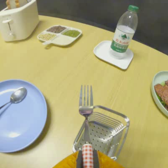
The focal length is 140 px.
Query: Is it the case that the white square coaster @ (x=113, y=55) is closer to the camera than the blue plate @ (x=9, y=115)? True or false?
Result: False
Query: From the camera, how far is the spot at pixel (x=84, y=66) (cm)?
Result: 44.4 cm
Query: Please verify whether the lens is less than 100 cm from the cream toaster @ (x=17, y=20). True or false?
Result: True
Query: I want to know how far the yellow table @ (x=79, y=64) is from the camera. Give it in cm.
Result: 44.9 cm
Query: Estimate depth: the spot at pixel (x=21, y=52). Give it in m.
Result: 0.476 m
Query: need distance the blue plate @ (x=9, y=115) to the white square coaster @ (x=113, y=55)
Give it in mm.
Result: 399 mm
